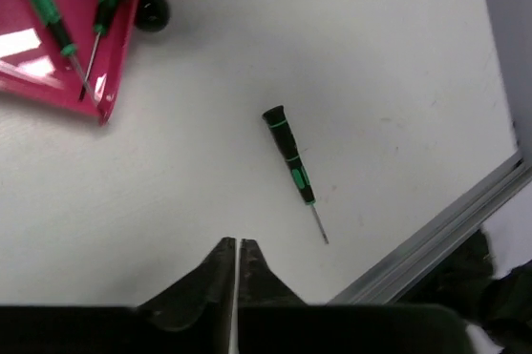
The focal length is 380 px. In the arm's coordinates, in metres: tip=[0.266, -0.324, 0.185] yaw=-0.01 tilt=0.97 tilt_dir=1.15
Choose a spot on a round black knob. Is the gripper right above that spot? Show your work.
Round black knob: pixel (152, 8)
Spot straight below the gripper: (137, 220)
Gap right in the picture ~ 0.000 m
Gap up in the picture ~ 0.150 m
Picture right, in the arm's axes = (cos(yaw), sin(yaw)) = (cos(-0.01), sin(-0.01)) = (1.000, -0.010)
Picture up, in the arm's axes = (-sin(yaw), cos(yaw)) = (0.010, 1.000)
Move = gap right * picture right + gap up * picture up = 0.000 * (1.000, -0.010) + 0.150 * (0.010, 1.000) = (0.002, 0.150) m
New position = tip + move = (0.266, -0.324) + (0.002, 0.150) = (0.268, -0.174) m
Length of the move = sqrt(0.002**2 + 0.150**2) = 0.150 m
Lined up (within 0.02 m)? 0.150 >= 0.02, so no
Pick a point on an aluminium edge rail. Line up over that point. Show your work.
Aluminium edge rail: pixel (431, 248)
Spot straight below the gripper: (137, 220)
Gap right in the picture ~ 0.354 m
Gap up in the picture ~ -0.046 m
Picture right, in the arm's axes = (cos(yaw), sin(yaw)) = (cos(-0.01), sin(-0.01)) = (1.000, -0.010)
Picture up, in the arm's axes = (-sin(yaw), cos(yaw)) = (0.010, 1.000)
Move = gap right * picture right + gap up * picture up = 0.354 * (1.000, -0.010) + (-0.046) * (0.010, 1.000) = (0.354, -0.050) m
New position = tip + move = (0.266, -0.324) + (0.354, -0.050) = (0.620, -0.374) m
Length of the move = sqrt(0.354**2 + (-0.050)**2) = 0.358 m
Lined up already (within 0.02 m)? 0.358 >= 0.02, so no
